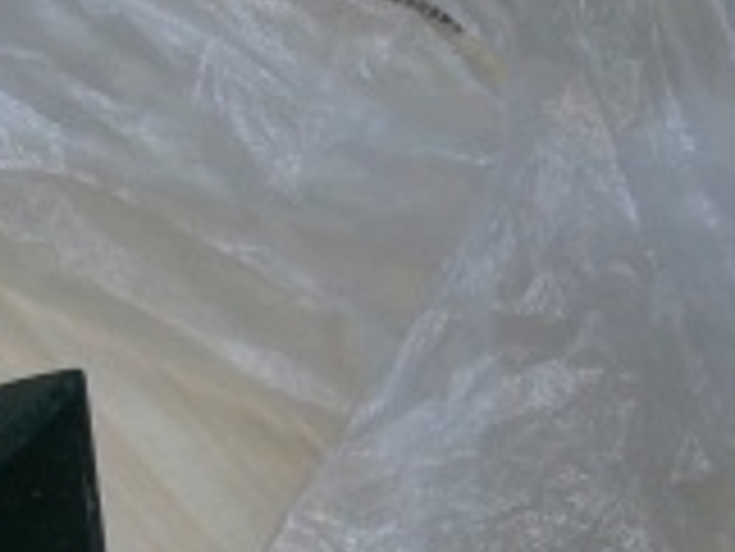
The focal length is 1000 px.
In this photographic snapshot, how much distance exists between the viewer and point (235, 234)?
0.723 ft

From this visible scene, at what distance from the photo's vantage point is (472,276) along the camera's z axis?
0.21 m

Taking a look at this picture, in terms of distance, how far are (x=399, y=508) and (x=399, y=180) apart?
0.233 ft

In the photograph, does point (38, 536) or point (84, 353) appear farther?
point (84, 353)

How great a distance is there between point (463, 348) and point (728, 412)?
5.6 centimetres

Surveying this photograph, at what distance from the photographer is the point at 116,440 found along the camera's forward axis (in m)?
0.22

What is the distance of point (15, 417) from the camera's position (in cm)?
8.5

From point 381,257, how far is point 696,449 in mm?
78

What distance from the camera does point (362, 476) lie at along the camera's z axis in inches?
7.81

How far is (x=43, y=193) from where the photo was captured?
0.731ft

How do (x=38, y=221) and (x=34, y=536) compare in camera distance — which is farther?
(x=38, y=221)

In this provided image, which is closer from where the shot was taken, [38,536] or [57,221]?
[38,536]

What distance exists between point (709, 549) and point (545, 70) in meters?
0.11

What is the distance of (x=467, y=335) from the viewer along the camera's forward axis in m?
0.21

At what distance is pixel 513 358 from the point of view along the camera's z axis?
203 mm

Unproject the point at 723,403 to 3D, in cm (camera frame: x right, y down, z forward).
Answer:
(7.4, 2.6, 19.8)

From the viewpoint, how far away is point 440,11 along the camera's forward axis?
248 mm

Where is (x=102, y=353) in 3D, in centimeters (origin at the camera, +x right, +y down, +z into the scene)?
(-5.8, 1.8, 22.5)

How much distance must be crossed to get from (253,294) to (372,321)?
0.03 m

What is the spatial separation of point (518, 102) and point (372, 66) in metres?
0.04

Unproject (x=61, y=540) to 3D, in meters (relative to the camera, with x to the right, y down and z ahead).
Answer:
(-0.027, 0.023, 0.089)
